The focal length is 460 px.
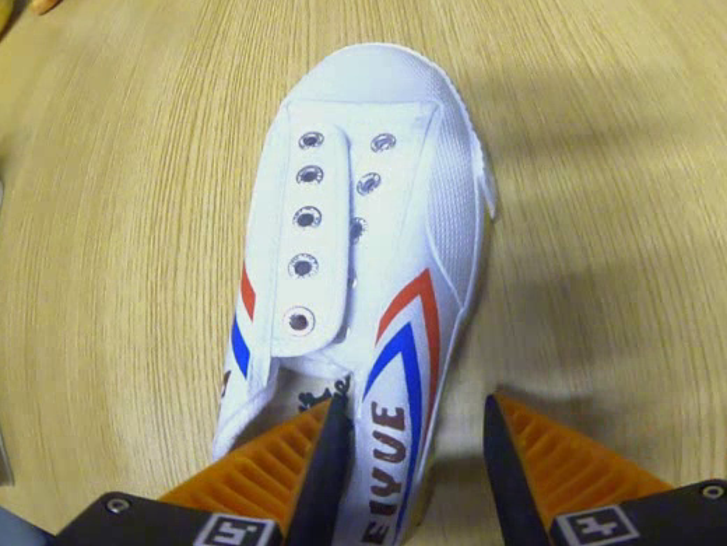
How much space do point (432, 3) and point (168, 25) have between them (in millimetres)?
206

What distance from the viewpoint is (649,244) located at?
16.3 cm

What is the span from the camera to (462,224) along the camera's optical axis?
140mm

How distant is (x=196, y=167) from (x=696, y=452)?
0.285 meters

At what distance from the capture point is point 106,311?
0.221m

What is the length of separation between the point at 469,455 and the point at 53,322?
0.239 meters

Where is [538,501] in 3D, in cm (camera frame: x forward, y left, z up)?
(8.7, -3.8, -6.1)

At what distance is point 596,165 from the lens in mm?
177

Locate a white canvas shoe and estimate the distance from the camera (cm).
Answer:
(364, 216), 14.4 cm

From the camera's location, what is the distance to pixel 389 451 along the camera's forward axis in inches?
4.76

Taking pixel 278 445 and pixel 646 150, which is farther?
pixel 646 150

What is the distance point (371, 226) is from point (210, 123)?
0.505 feet

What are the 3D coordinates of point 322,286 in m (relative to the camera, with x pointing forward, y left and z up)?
(0.136, 0.012, -0.005)

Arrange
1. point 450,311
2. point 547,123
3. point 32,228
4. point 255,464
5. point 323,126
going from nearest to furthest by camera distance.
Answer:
point 255,464 → point 450,311 → point 323,126 → point 547,123 → point 32,228

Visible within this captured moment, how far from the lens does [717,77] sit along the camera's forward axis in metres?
0.170

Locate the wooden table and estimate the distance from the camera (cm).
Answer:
[684, 160], 16.6 cm

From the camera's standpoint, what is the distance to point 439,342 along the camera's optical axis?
0.424ft

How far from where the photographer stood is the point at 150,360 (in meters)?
0.207
